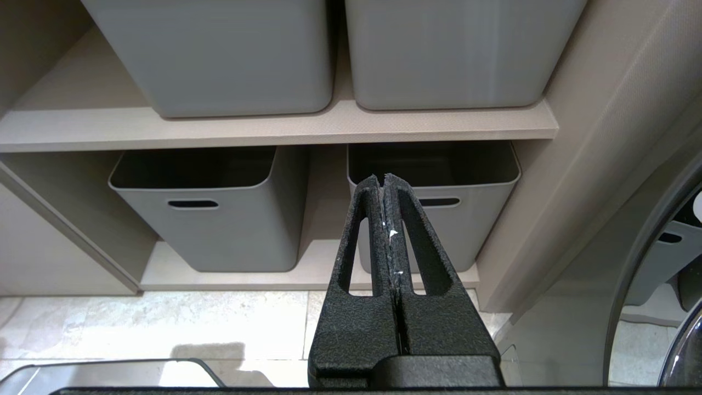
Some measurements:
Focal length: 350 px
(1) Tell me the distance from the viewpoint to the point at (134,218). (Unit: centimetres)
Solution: approximately 75.3 centimetres
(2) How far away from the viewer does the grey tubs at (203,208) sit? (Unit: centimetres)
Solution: approximately 57.8 centimetres
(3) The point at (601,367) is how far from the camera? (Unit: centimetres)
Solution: approximately 32.7 centimetres
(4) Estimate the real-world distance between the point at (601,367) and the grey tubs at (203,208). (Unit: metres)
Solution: approximately 0.555 metres
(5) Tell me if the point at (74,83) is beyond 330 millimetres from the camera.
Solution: yes
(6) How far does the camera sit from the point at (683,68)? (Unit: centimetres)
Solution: approximately 26.5 centimetres
